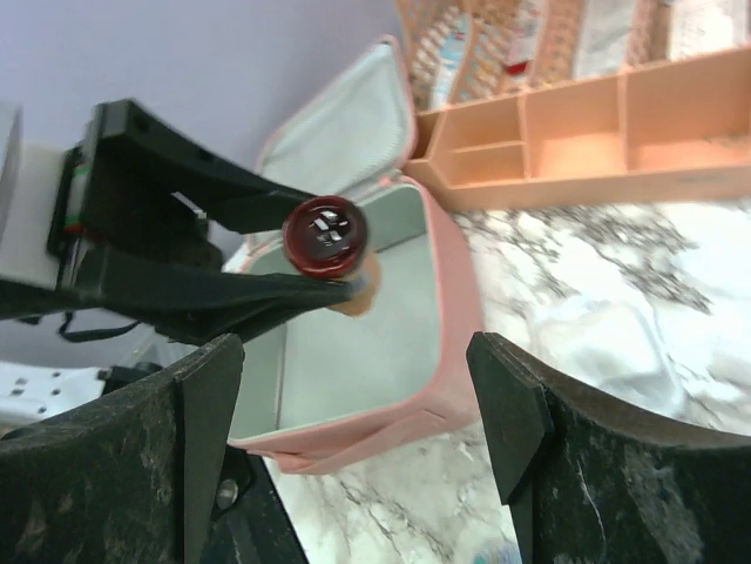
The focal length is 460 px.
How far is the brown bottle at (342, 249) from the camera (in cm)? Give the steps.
Physical size ≈ 3.7 cm
Edges: (311, 277), (368, 228)
Size in the image = √((368 - 311)² + (277 - 228)²) = 75 px
Depth = focal length · physical size / size in the image = 460 · 3.7 / 75 = 22.7 cm
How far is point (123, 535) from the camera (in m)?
0.077
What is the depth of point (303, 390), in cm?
50.0
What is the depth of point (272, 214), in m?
0.254
